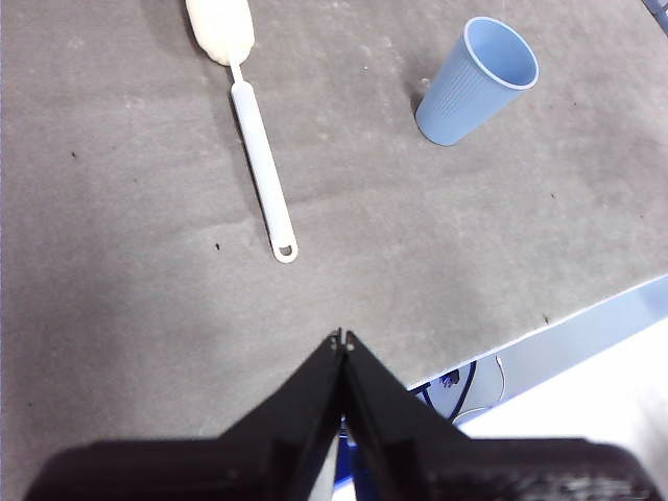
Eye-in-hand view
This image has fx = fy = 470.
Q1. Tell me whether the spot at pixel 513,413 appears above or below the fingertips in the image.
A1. below

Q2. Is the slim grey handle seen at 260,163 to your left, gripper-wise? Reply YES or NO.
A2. YES

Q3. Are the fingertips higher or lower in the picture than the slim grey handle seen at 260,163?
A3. lower

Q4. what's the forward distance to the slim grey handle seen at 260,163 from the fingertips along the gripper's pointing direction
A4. roughly 27.6 centimeters

